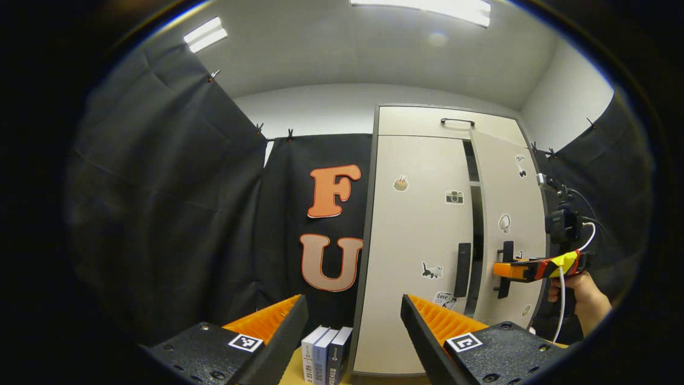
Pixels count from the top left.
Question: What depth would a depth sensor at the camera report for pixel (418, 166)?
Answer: About 48.6cm

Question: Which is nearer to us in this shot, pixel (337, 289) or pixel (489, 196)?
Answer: Pixel (489, 196)

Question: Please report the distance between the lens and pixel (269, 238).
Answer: About 100.8cm

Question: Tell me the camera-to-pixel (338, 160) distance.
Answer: About 111.7cm

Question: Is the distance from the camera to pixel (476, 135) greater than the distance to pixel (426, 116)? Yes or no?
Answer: No

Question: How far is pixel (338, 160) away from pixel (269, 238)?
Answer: About 64.0cm

